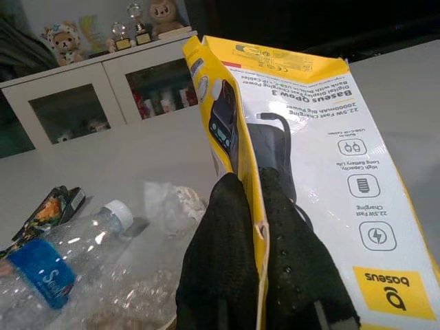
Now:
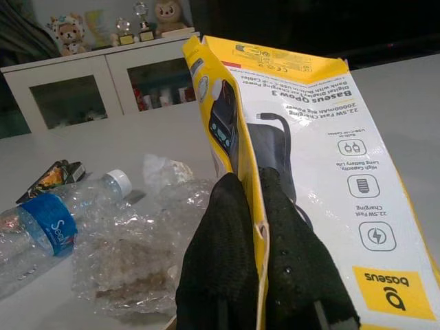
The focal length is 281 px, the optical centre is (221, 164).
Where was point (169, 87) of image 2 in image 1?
[170, 89]
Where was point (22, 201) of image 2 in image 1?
[18, 237]
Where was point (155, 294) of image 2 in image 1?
out of view
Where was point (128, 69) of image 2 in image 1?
[126, 75]
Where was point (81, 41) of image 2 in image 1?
[77, 49]
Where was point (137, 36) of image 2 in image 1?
[133, 40]
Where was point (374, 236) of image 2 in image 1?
moved
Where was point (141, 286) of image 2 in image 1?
out of view
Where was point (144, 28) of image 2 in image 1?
[140, 30]
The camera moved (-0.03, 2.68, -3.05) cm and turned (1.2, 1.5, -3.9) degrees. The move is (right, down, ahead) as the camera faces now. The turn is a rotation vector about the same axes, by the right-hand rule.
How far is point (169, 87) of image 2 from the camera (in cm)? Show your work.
In image 1: (170, 89)
Lens distortion: small
Corrected for the turn = (170, 89) rotated by (-1.2, -1.5, 3.9) degrees = (168, 91)
Disparity in y = 91 - 87 = 4 px, too small to triangulate
Depth: about 120.6 cm
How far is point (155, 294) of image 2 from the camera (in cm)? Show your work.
In image 1: out of view, so can't triangulate
Depth: about 15.8 cm
